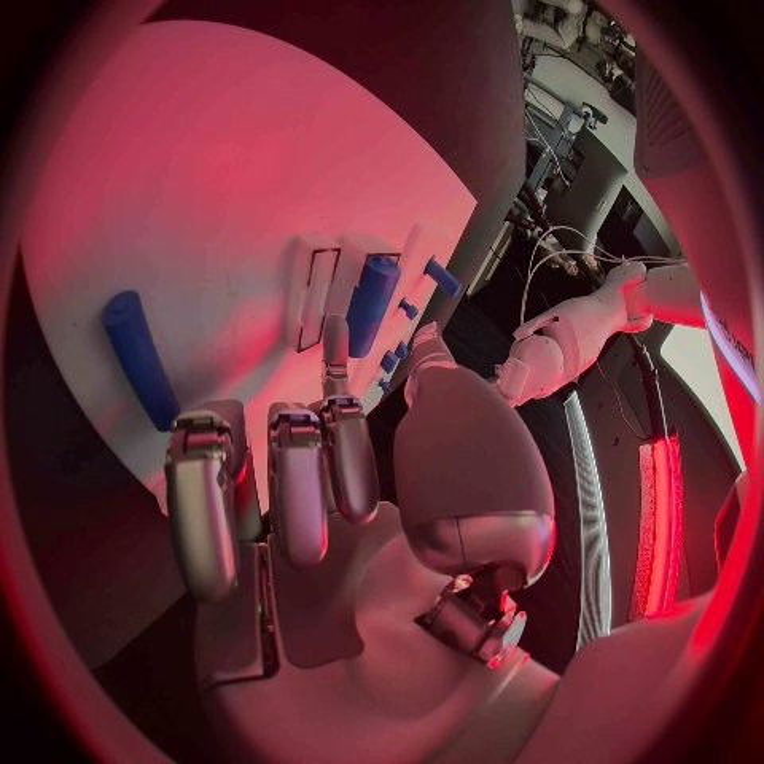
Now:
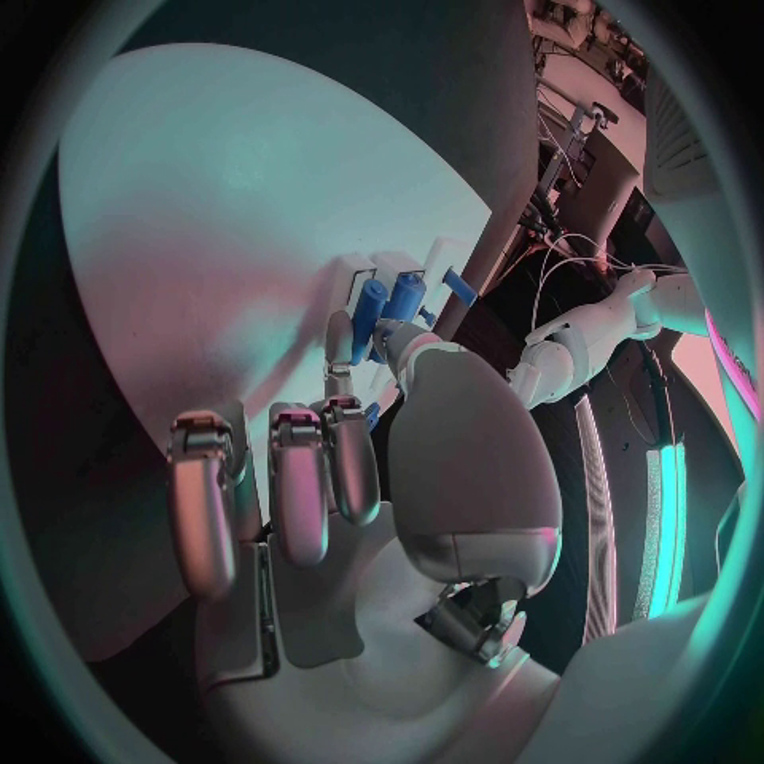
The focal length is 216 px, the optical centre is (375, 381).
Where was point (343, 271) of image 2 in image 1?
[302, 251]
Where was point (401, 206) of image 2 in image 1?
[371, 182]
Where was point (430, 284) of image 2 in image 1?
[409, 272]
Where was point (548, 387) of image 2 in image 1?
[537, 382]
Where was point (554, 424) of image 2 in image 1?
[544, 420]
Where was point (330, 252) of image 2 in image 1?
[290, 231]
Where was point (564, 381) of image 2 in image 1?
[553, 375]
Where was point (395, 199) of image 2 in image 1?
[363, 175]
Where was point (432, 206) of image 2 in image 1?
[407, 186]
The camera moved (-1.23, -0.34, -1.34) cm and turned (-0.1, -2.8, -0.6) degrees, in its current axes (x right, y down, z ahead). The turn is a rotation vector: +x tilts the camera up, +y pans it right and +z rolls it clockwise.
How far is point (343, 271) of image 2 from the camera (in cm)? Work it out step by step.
In image 1: (302, 251)
Lens distortion: too large to triangulate
Depth by eye ≈ 10.7 cm
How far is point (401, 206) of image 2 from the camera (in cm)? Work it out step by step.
In image 1: (371, 182)
Lens distortion: too large to triangulate
Depth by eye ≈ 11.5 cm
